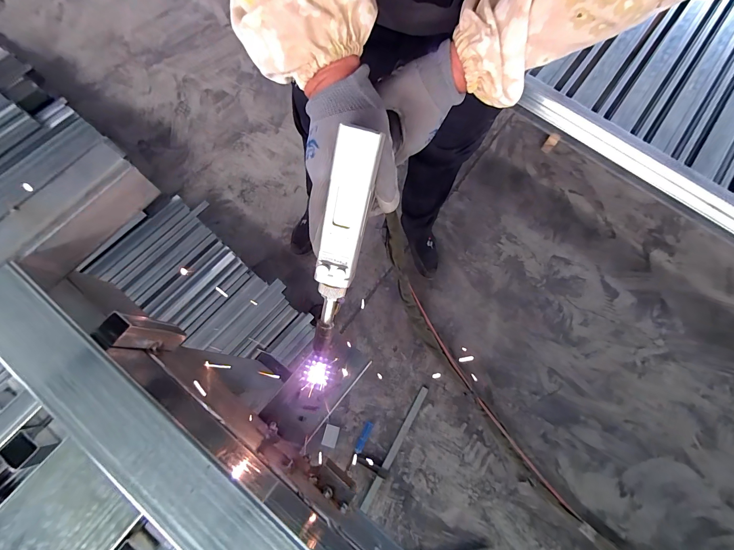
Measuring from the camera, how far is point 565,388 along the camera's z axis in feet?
3.35

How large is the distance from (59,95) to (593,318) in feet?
7.03

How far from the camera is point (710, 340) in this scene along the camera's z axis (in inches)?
41.67

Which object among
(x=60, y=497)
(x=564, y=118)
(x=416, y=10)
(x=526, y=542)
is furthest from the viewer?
(x=564, y=118)

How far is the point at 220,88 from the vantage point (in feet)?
4.33

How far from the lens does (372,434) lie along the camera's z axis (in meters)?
0.98

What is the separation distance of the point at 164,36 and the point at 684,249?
2296 mm

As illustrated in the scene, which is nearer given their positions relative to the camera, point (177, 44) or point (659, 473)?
point (659, 473)

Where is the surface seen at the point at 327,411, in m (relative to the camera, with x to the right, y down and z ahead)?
(-0.042, 0.147, 0.340)

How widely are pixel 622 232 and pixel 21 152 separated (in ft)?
7.04

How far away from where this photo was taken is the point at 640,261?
1.17 meters

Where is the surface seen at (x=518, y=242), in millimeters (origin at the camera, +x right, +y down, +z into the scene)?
(558, -120, 1163)

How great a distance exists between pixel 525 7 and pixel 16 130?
1.57 metres

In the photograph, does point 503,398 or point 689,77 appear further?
point 689,77

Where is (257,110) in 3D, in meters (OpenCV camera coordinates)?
(-0.445, -0.670, 1.287)

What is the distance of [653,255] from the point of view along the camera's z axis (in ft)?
3.91

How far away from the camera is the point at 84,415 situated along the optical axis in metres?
0.22

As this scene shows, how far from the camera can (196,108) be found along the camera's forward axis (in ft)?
4.22

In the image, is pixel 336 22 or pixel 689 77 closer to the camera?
pixel 336 22

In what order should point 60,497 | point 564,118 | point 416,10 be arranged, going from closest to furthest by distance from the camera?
point 60,497, point 416,10, point 564,118

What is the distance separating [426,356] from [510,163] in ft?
2.73

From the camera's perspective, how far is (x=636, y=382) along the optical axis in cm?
105.9

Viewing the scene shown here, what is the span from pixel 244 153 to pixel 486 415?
1.27 metres
